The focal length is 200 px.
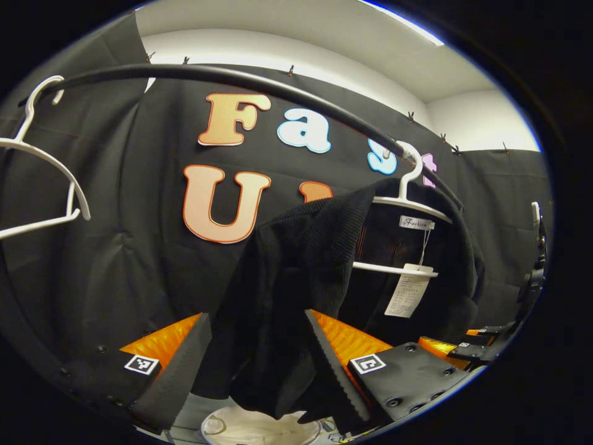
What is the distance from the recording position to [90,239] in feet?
1.210

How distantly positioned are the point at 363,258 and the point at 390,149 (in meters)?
0.162

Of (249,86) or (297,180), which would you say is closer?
(249,86)

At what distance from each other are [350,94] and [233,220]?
978 mm

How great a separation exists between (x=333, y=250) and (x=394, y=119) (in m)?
1.086

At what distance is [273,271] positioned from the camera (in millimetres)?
240

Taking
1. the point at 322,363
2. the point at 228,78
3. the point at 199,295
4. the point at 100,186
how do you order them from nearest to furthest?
the point at 322,363, the point at 228,78, the point at 100,186, the point at 199,295

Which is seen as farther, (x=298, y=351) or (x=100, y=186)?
(x=100, y=186)

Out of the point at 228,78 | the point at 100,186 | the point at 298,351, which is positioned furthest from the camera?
the point at 100,186

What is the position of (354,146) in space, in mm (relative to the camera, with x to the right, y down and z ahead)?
(274, -376, 800)

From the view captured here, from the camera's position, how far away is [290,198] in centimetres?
70.8

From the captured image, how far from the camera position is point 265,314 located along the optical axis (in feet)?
0.778

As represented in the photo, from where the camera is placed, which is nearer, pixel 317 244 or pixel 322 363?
pixel 322 363

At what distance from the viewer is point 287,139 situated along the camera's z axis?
0.722m

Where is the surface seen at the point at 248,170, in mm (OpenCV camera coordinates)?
(-166, -214, 672)

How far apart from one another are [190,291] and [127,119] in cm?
86.8

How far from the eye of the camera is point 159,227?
0.645 meters

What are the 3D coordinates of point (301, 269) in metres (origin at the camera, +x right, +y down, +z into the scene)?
(0.008, 0.064, 0.232)

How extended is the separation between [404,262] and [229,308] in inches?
10.28

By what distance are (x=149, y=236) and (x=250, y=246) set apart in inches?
24.63

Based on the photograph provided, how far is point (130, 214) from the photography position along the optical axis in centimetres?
53.6

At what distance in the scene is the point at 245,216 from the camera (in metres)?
0.673

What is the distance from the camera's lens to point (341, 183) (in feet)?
2.489
